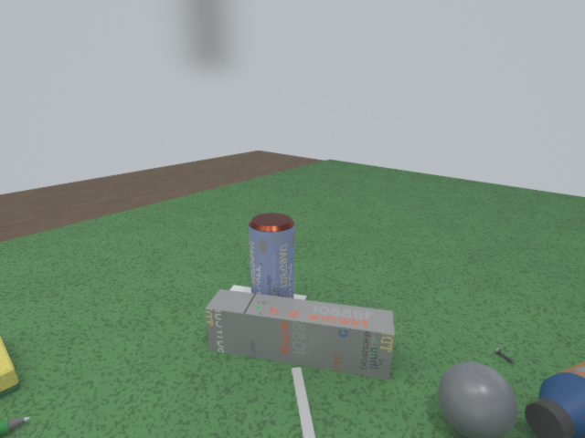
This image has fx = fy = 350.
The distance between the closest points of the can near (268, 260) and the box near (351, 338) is 1.0 centimeters.
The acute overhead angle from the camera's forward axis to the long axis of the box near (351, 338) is 78 deg.
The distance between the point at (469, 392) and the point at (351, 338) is 10.8 centimeters.
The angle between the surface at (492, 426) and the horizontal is 81 deg.
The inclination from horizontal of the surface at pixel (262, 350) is 90 deg.
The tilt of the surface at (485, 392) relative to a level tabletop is 34 deg.
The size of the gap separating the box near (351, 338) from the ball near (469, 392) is 4.6 centimeters.
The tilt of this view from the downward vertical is 70 deg.
